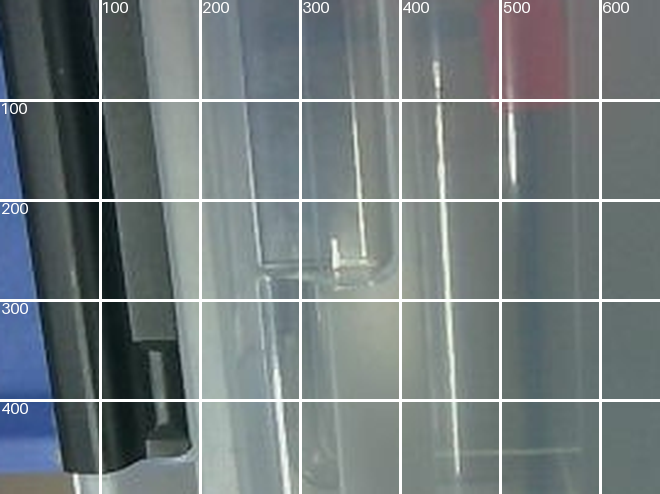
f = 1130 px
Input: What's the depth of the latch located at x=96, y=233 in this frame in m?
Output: 0.275m
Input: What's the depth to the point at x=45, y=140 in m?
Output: 0.270m
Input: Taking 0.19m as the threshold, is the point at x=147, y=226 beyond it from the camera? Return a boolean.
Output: true
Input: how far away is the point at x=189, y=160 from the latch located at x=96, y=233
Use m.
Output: 0.028m
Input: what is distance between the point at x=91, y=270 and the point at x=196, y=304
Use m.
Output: 0.026m
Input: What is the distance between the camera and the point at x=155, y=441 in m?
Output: 0.289m
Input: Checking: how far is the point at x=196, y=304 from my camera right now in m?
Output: 0.280m
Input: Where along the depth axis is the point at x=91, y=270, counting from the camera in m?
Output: 0.276m
